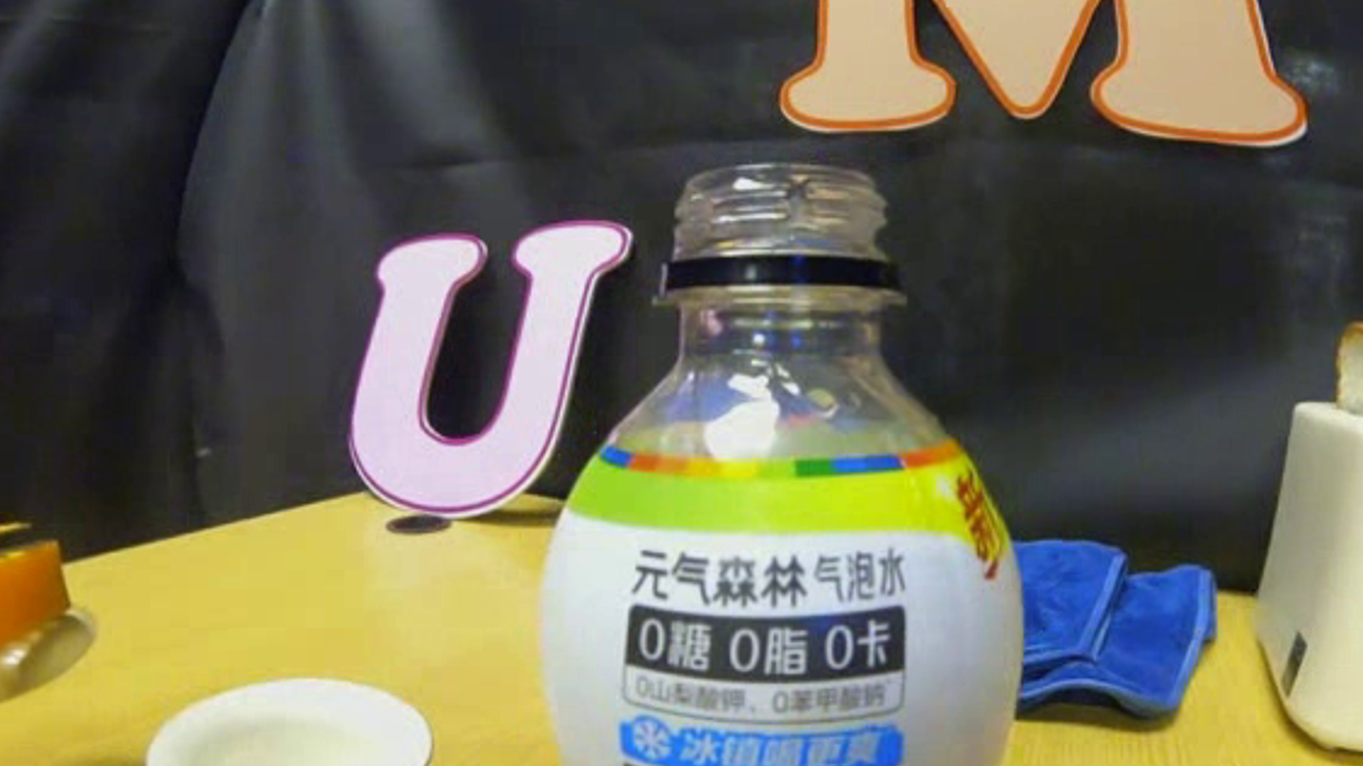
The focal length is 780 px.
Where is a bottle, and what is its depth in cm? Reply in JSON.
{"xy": [784, 626], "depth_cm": 7.3}
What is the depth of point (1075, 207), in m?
0.500
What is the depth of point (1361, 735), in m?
0.282
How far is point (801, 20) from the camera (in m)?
0.525
